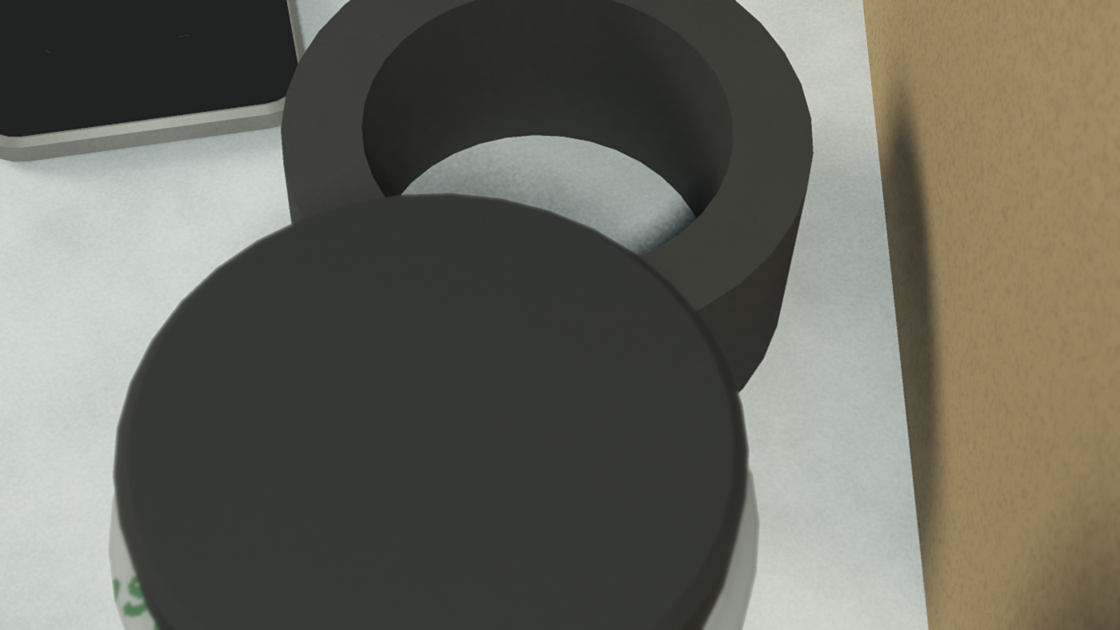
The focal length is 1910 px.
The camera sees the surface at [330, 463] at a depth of 231mm.
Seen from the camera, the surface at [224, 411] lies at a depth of 235mm.
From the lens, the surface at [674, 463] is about 233mm away.
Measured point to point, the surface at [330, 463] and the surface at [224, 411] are 15mm apart.
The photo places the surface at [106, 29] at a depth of 455mm.
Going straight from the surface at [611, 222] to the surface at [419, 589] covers 223mm.
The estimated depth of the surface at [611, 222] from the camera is 437mm.
